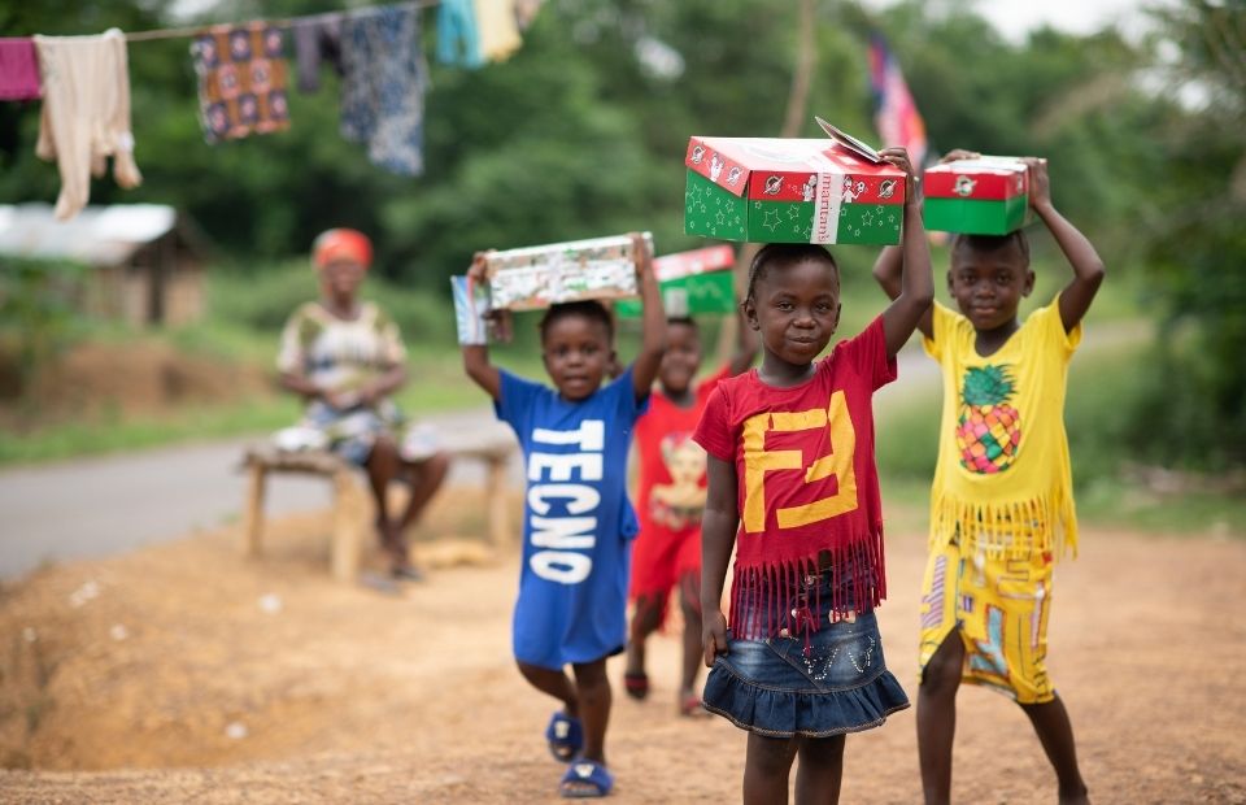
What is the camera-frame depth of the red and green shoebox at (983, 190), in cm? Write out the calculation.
Edges: (922, 194), (1029, 194)
Real span across the line of sight ≈ 30.7 cm
Span in the image = 1029 - 922 = 107 px
Focal length ≈ 1250 px
Depth = focal length * real span / span in the image = 1250 * 30.7 / 107 = 358.6 cm
